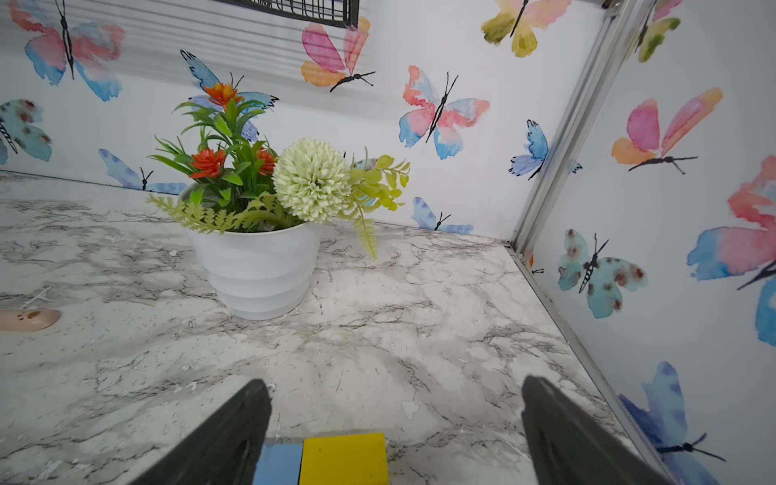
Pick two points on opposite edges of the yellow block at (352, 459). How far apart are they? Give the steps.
True span ~ 6.0 cm
Opposite edges: (302, 459), (386, 459)
Span in the image = 386 - 302 = 84 px
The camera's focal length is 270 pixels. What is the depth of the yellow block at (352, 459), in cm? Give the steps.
Depth = focal length * true span / span in the image = 270 * 6.0 / 84 = 19.3 cm
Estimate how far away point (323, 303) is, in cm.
32.6
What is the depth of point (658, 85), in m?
0.369
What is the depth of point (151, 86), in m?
0.422
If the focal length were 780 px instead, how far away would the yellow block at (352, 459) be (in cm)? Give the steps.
Depth = focal length * true span / span in the image = 780 * 6.0 / 84 = 55.7 cm
